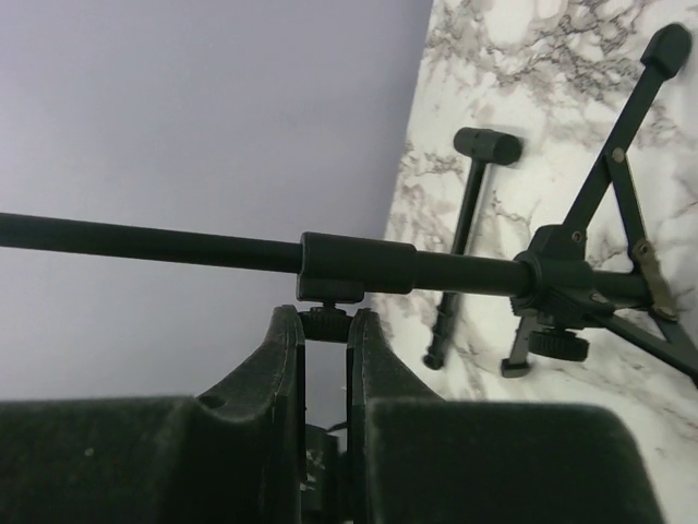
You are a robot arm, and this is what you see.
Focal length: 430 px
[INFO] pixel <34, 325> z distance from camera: 59.4 centimeters
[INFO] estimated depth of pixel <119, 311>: 60.7 centimeters
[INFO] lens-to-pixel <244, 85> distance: 53.1 centimeters
